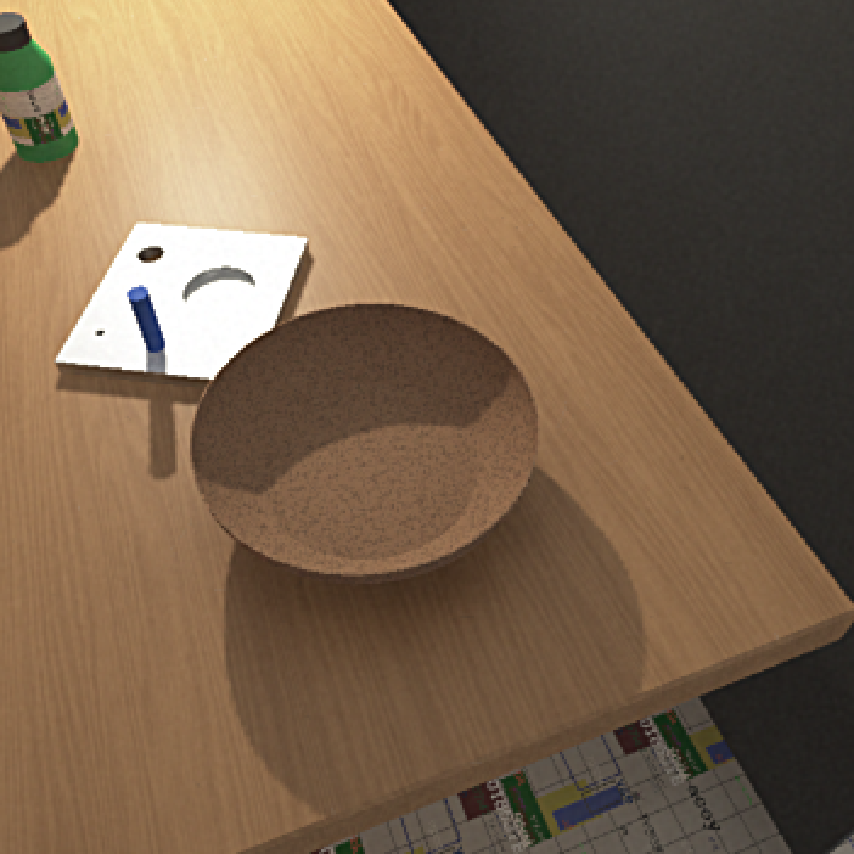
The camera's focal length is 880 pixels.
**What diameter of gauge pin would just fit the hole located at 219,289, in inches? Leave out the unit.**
1.8

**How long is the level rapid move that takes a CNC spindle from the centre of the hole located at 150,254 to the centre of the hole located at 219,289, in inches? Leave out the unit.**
2.3

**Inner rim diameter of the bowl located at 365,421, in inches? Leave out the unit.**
6.4

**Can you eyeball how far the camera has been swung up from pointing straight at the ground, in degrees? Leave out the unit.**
39

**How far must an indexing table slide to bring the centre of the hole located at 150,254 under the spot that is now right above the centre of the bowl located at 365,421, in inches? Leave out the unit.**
8.6

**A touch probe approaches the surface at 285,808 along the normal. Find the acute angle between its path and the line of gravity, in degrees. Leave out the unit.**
0

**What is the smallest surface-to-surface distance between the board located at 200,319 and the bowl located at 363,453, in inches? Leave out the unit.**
0.8

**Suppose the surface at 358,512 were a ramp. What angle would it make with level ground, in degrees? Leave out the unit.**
0

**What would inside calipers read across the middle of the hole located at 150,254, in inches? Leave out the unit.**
0.7

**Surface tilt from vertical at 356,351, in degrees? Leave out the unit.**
48

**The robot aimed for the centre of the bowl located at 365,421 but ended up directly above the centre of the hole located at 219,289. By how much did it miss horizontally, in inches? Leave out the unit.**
6.4

